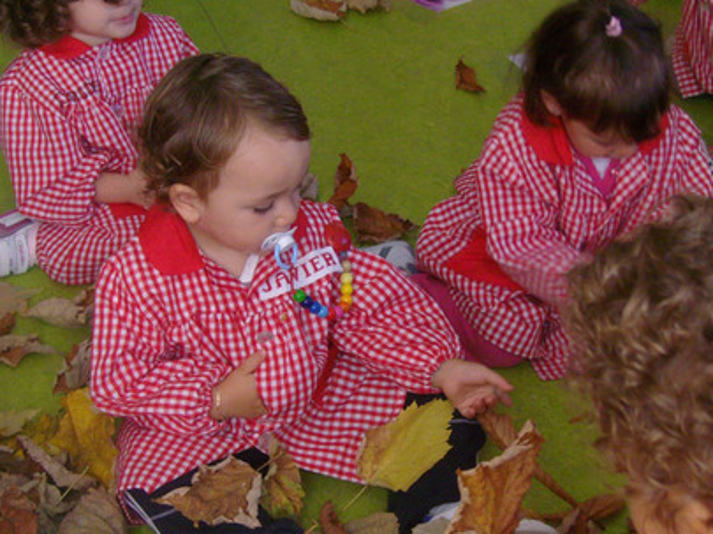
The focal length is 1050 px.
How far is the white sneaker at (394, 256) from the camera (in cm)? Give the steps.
Opposite edges: (364, 246), (412, 274)
Actual span across the line of sight ≈ 13.9 cm
Apparent span = √((412 - 364)² + (274 - 246)²) = 56 px
Depth = focal length · actual span / apparent span = 1050 · 13.9 / 56 = 260.6 cm
